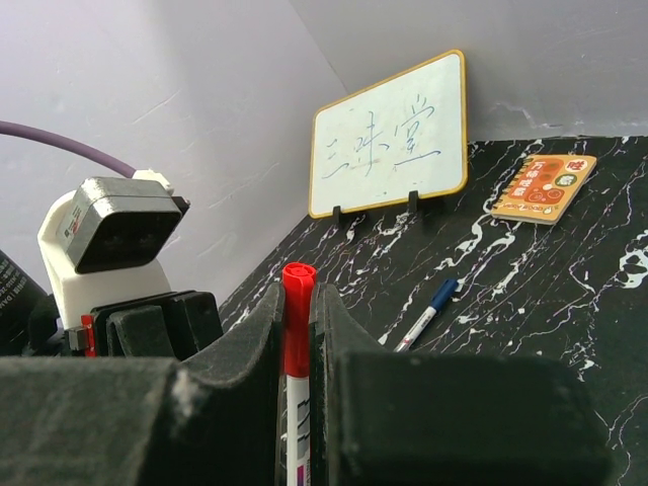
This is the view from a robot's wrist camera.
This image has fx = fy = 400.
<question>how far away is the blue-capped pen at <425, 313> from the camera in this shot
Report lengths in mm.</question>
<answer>The blue-capped pen at <425, 313> appears at a camera distance of 429 mm.</answer>
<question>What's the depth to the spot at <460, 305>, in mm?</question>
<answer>The spot at <460, 305> has a depth from the camera of 422 mm.</answer>
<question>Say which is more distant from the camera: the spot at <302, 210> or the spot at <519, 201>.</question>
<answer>Measured from the camera, the farther of the spot at <302, 210> and the spot at <519, 201> is the spot at <302, 210>.</answer>
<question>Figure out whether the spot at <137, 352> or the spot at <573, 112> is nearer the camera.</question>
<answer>In this photo, of the spot at <573, 112> and the spot at <137, 352>, the one closer to the camera is the spot at <137, 352>.</answer>
